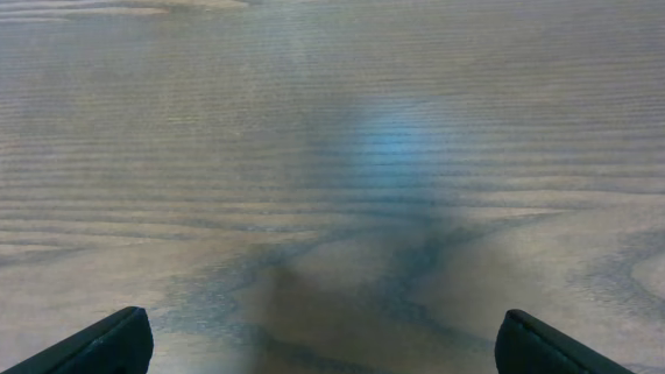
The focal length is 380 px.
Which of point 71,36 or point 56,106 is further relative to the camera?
point 71,36

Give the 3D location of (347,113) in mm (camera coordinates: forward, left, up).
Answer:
(234, -9, 45)

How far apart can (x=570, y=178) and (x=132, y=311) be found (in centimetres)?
21.9

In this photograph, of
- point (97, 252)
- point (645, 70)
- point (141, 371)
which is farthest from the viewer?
point (645, 70)

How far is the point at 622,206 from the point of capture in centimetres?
20.3

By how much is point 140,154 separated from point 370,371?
178 millimetres

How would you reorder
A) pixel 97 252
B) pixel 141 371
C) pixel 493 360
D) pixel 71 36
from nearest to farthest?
pixel 141 371 < pixel 493 360 < pixel 97 252 < pixel 71 36

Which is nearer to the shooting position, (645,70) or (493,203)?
(493,203)

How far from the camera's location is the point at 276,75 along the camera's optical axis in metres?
0.249

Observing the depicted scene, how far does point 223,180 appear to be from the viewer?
0.709 ft

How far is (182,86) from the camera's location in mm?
247

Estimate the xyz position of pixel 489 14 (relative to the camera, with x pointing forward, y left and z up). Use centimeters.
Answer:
(26.8, -10.9, 12.0)

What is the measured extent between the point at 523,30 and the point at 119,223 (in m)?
0.283

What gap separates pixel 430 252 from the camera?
0.195 meters

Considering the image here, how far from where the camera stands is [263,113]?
9.27 inches

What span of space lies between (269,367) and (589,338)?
14.9 cm

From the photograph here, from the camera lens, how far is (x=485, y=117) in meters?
0.230

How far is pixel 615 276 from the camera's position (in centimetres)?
18.7

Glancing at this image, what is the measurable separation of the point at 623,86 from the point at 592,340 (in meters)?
0.158

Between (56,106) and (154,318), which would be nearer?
(154,318)

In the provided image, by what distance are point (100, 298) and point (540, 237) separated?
0.751 ft

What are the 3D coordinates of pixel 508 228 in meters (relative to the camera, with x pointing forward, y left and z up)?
(0.199, -0.092, -0.022)

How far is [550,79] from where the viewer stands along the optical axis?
24.1cm
